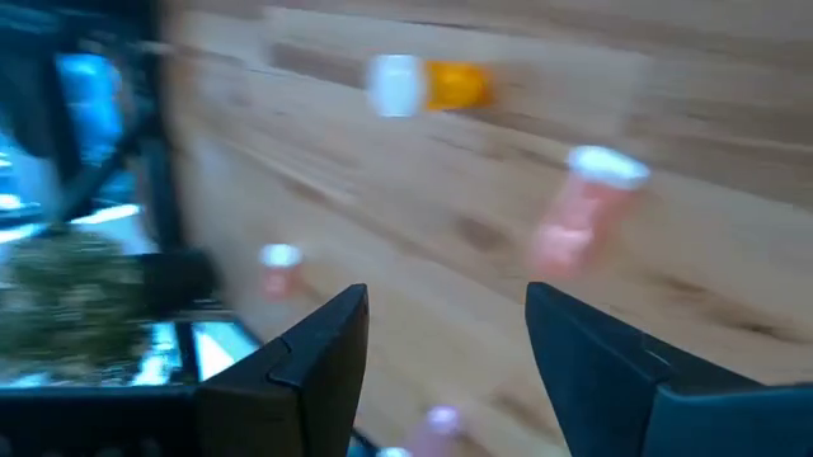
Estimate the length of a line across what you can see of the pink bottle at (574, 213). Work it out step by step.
Real size ≈ 7.4 cm
Edges: (535, 268), (618, 153)
Apparent size = √((618 - 535)² + (268 - 153)²) = 142 px
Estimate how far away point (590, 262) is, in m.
0.21
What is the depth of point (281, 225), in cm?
39.2
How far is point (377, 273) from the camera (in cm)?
31.8
